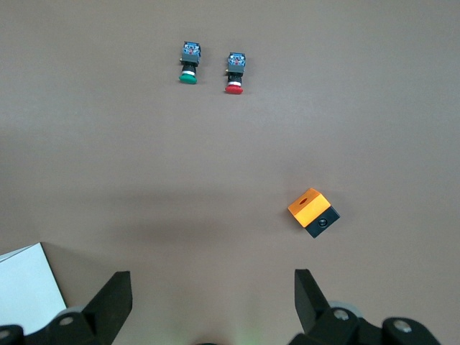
> Measure the gap from the fingertips to the orange-and-black block located at column 312, row 210.
The gap is 442 mm.
